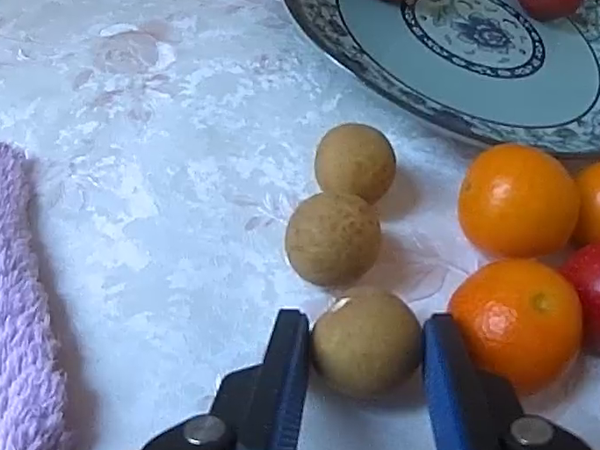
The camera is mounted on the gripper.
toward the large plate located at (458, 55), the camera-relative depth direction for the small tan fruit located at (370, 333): farther
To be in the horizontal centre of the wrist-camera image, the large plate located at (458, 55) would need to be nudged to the left.
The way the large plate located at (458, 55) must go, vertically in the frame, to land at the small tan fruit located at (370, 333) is down.
